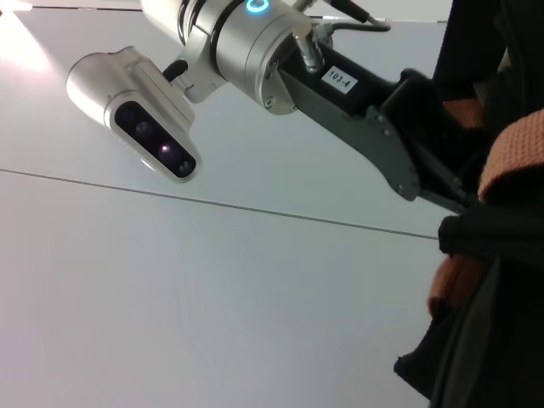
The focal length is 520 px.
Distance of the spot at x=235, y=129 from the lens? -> 74.7 cm from the camera.
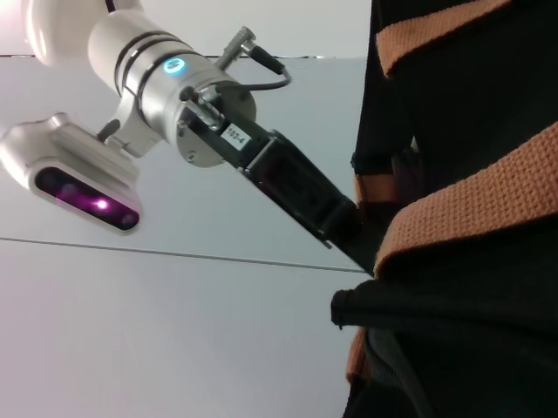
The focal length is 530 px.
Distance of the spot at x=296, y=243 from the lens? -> 66.5 cm from the camera.
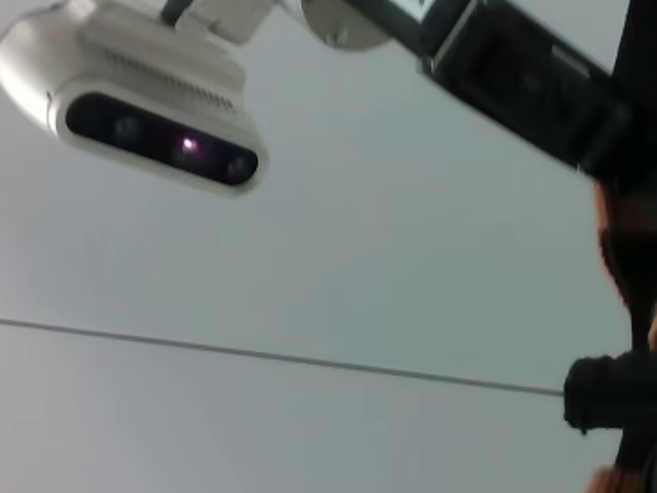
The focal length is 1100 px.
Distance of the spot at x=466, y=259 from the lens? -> 69.1 cm from the camera.
